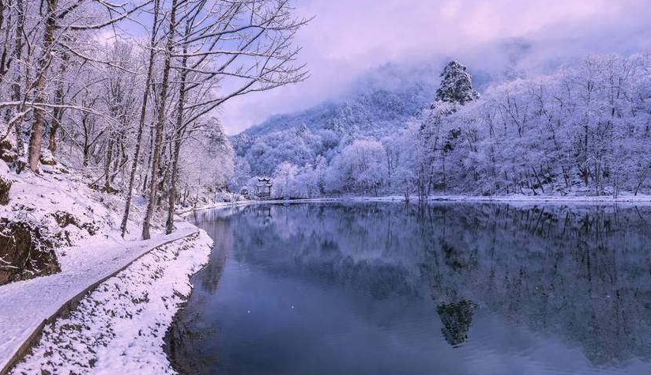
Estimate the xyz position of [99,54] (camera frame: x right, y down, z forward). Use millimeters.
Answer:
(-8187, -4851, 14516)

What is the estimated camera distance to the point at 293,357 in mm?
8339

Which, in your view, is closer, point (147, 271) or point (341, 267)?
point (147, 271)

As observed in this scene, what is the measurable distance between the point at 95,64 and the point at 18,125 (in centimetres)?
1576

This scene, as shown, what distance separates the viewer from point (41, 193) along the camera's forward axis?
1450cm

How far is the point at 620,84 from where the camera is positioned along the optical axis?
49234 mm

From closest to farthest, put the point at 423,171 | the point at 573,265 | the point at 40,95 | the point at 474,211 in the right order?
the point at 40,95 → the point at 573,265 → the point at 474,211 → the point at 423,171

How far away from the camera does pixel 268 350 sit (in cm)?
874

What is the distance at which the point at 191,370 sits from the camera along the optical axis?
768 centimetres

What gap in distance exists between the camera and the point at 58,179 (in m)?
19.4

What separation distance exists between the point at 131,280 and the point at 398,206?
51991 mm

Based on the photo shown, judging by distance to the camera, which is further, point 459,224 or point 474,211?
point 474,211

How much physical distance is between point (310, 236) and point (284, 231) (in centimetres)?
468

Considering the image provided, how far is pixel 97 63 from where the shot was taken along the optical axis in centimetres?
937

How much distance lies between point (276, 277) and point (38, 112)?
33.0ft

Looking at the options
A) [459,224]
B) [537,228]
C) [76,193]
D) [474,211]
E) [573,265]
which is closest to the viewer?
[573,265]

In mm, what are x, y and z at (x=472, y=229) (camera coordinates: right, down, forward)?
(11442, 3200, 27619)

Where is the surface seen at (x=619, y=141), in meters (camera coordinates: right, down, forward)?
(39.39, -6.17, 45.93)

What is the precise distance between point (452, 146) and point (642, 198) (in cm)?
3660

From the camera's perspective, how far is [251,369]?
7819mm

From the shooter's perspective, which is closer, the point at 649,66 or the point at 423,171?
the point at 649,66

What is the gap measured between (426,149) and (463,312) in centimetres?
6629

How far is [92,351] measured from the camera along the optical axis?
7.08 m
